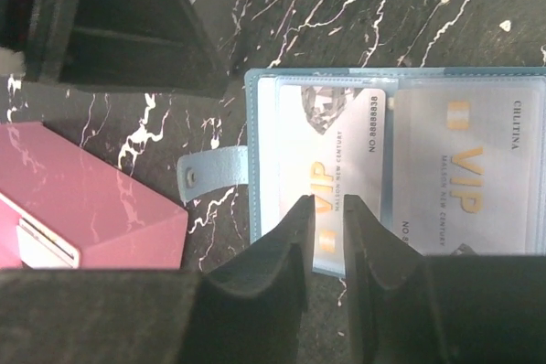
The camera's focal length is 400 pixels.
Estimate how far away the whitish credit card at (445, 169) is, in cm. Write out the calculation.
Real span ≈ 5.5 cm
Edge pixels: (393, 169), (536, 171)
Span in the image = √((536 − 393)² + (171 − 169)²) = 143 px
Distance from the camera = focal length × real span ÷ span in the image = 400 × 5.5 ÷ 143 = 15.4 cm
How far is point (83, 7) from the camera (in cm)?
13.8
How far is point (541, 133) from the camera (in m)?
0.143
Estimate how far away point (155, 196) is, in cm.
24.7
